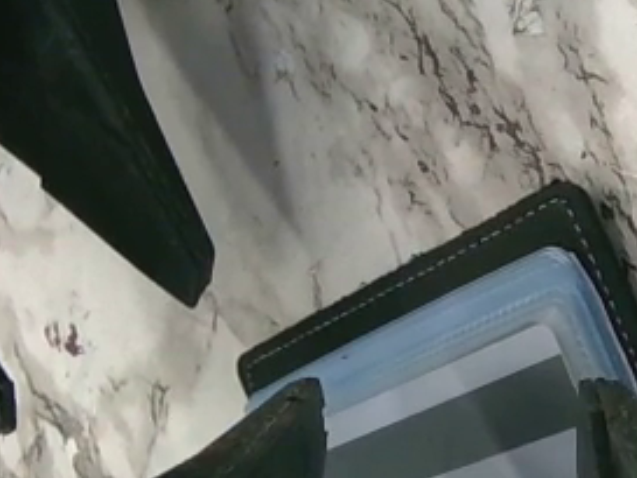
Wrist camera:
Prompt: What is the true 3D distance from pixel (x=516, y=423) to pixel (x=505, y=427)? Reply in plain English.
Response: Around 0.003 m.

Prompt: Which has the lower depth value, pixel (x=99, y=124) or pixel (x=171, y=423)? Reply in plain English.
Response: Pixel (x=99, y=124), it seems.

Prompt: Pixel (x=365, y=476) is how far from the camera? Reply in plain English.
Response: It's 0.187 m away.

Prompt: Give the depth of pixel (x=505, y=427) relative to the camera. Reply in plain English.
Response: Its depth is about 0.164 m.

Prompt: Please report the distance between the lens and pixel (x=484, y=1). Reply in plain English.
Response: About 0.181 m from the camera.

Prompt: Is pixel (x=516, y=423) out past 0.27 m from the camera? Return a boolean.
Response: false

